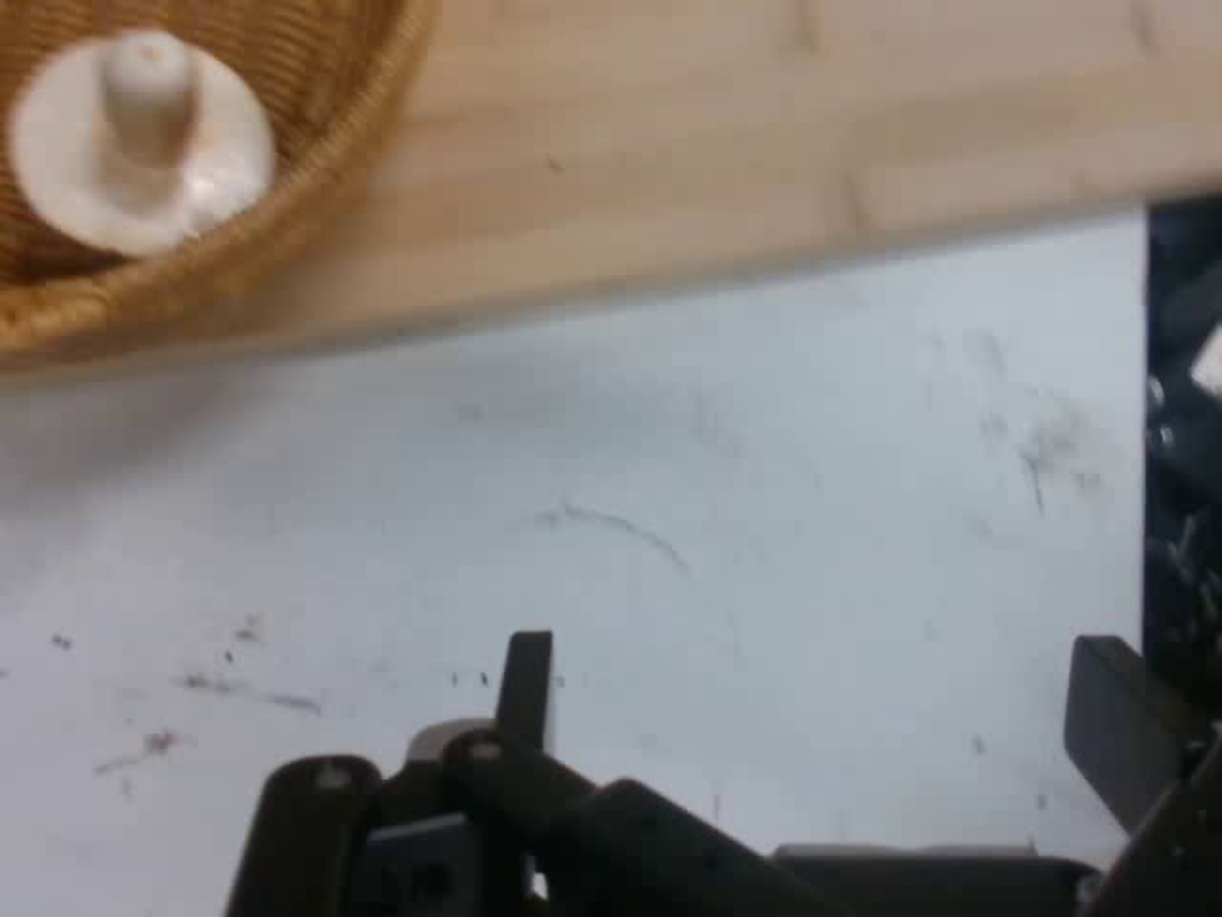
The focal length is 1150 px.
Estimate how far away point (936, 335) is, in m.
0.405
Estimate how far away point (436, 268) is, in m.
0.401
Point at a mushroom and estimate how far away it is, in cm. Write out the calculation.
Pixel: (142, 142)
Edge pixels: (25, 194), (245, 84)
Apparent span = sqrt((245 - 25)**2 + (194 - 84)**2) = 246 px
Physical span ~ 7.5 cm
Distance = focal length * physical span / apparent span = 1150 * 7.5 / 246 = 35.1 cm
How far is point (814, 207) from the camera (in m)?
0.408
